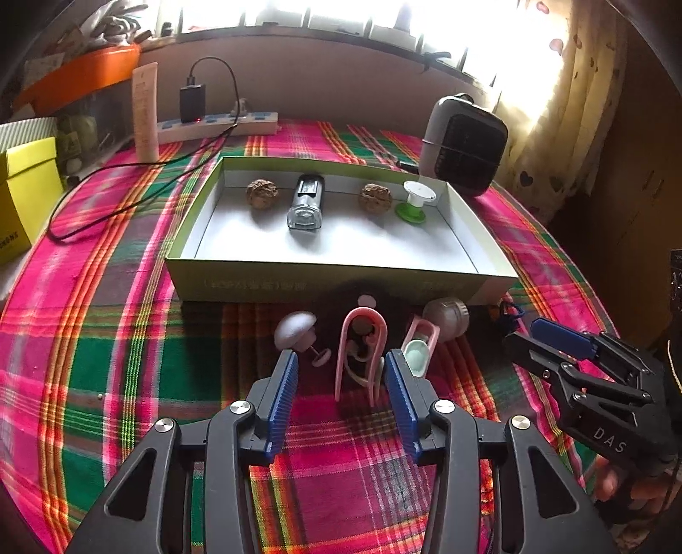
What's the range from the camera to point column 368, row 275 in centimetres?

14

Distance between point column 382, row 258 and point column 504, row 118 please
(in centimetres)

71

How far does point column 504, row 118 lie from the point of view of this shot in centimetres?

52

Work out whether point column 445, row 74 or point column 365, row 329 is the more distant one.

point column 445, row 74

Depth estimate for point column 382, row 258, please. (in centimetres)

20

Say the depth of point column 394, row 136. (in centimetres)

49

